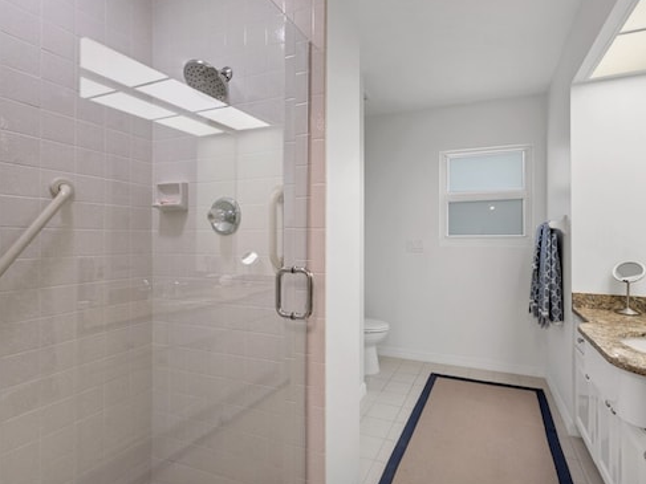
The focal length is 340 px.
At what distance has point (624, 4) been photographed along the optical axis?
1296mm

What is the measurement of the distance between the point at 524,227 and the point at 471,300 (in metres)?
0.82

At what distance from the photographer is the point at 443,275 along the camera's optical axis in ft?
10.5

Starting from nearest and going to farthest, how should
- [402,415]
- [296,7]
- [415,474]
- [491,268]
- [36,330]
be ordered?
[36,330]
[296,7]
[415,474]
[402,415]
[491,268]

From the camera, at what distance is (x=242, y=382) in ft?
4.34

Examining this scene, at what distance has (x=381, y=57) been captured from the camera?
7.93 feet

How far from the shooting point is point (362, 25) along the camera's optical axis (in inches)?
82.2

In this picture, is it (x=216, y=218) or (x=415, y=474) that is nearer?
(x=216, y=218)

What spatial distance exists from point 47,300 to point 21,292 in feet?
0.23

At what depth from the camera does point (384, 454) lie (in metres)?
1.91

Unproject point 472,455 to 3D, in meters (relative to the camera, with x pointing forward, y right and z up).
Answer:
(1.84, 0.85, -1.21)

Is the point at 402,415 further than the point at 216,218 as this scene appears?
Yes

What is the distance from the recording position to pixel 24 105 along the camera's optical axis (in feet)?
3.37

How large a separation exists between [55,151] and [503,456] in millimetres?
2430

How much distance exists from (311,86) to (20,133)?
0.86 metres

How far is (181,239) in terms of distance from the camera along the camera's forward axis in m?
1.29

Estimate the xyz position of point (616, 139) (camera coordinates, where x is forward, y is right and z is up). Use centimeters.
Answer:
(186, 176, 61)

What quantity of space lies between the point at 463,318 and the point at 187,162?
2774 mm

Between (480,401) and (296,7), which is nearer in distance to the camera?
(296,7)

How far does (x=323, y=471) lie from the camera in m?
1.28

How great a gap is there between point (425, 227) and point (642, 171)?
1733 mm

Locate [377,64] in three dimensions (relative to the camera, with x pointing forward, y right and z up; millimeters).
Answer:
(2506, 418, 1323)

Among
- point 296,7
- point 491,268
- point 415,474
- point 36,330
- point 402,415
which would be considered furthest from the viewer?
point 491,268
